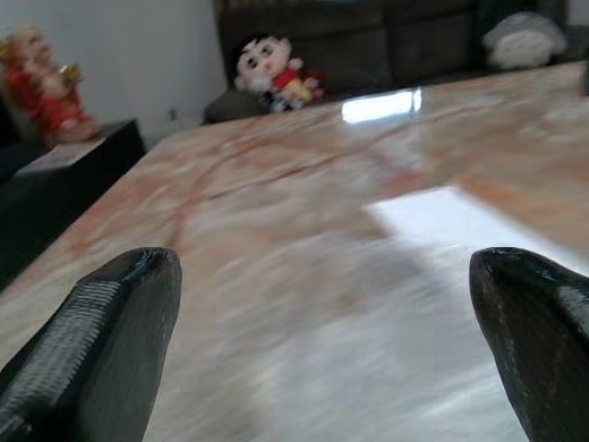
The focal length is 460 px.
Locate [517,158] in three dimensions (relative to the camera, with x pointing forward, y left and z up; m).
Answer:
(0.463, -0.223, 0.063)

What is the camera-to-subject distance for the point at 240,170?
0.589 m

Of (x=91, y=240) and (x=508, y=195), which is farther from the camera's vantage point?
(x=91, y=240)

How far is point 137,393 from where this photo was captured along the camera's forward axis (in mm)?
75

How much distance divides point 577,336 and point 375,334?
0.176m

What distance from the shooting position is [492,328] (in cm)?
9.3

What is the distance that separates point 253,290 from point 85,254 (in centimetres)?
21.6

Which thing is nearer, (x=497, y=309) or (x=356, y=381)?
(x=497, y=309)

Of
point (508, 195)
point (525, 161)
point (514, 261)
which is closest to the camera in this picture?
point (514, 261)

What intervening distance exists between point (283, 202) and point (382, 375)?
286 millimetres

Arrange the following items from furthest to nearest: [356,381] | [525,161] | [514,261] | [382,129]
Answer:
[382,129]
[525,161]
[356,381]
[514,261]

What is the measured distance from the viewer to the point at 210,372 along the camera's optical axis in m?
0.236

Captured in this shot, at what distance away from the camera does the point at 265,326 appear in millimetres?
265

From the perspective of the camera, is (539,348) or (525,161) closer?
(539,348)

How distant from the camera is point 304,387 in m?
0.217

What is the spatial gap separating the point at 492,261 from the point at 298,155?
0.513 meters

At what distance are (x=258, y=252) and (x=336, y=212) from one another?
8.7 centimetres

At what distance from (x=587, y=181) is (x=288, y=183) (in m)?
0.286

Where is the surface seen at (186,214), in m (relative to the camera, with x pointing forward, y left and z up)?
(0.488, 0.115, 0.006)

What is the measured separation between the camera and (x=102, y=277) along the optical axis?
0.252 feet

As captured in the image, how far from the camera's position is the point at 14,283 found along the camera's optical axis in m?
0.413

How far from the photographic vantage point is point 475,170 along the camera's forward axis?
0.452 m

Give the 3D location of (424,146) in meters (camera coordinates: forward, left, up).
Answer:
(0.540, -0.151, 0.086)
